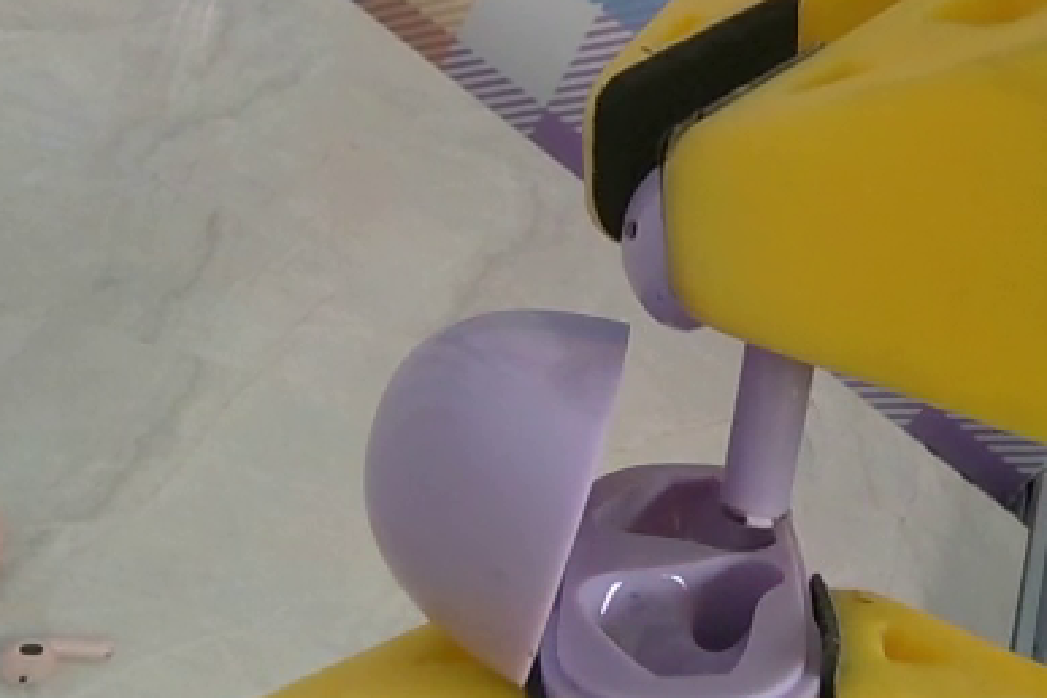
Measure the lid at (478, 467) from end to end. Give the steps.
Actual size ≈ 2.3 cm
Edges: (429, 618), (529, 312)
Size in pixels = √((529 − 429)² + (618 − 312)²) = 322 px
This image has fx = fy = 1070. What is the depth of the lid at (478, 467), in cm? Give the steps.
Depth = focal length × actual size / size in pixels = 1070 × 2.3 / 322 = 7.6 cm
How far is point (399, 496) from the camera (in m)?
0.07
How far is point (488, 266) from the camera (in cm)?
59.6
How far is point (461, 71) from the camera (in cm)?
81.2
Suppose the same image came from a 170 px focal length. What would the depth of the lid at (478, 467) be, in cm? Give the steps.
Depth = focal length × actual size / size in pixels = 170 × 2.3 / 322 = 1.2 cm
